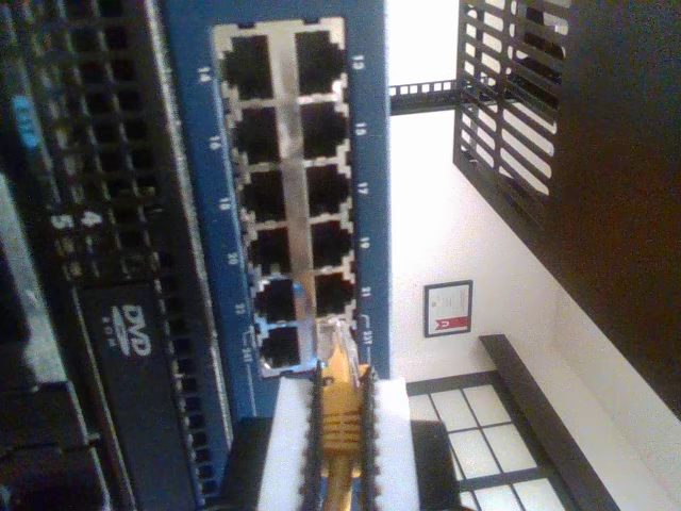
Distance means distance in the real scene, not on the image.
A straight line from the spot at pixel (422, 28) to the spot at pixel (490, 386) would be 266.1 cm long.
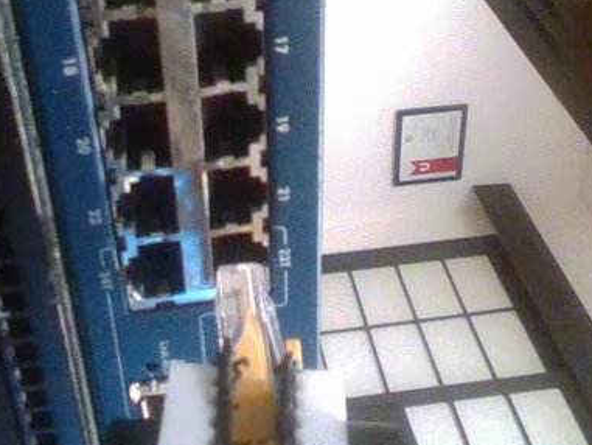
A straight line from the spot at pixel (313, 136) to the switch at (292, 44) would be 1.8 cm long.
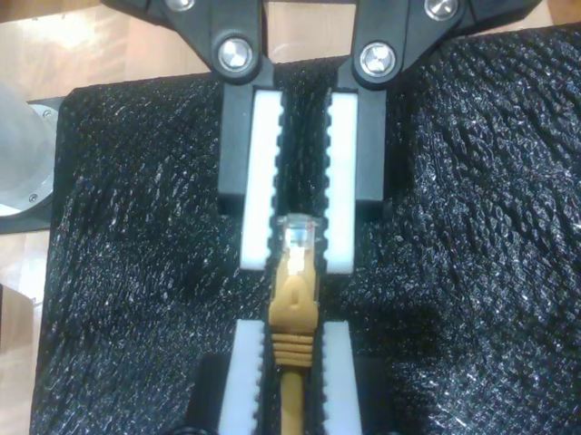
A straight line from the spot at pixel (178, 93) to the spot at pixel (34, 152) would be 17.6 cm long.
